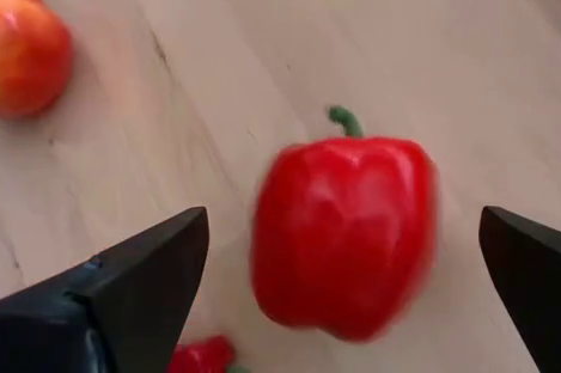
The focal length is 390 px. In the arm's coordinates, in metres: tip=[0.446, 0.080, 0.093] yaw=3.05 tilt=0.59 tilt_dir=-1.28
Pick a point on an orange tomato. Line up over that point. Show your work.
Orange tomato: pixel (2, 55)
Spot straight below the gripper: (364, 224)
Error right in the picture: about -0.187 m
Error up in the picture: about 0.085 m
Picture right, in the arm's axes = (cos(yaw), sin(yaw)) = (cos(3.05), sin(3.05)) = (-0.996, 0.091)
Picture up, in the arm's axes = (-sin(yaw), cos(yaw)) = (-0.091, -0.996)
Move = error right * picture right + error up * picture up = -0.187 * (-0.996, 0.091) + 0.085 * (-0.091, -0.996) = (0.179, -0.102) m
New position = tip + move = (0.446, 0.080) + (0.179, -0.102) = (0.625, -0.022) m
Distance to move = sqrt(0.179^2 + (-0.102)^2) = 0.206 m
Lined up before the move (within 0.02 m)? 0.206 >= 0.02, so no
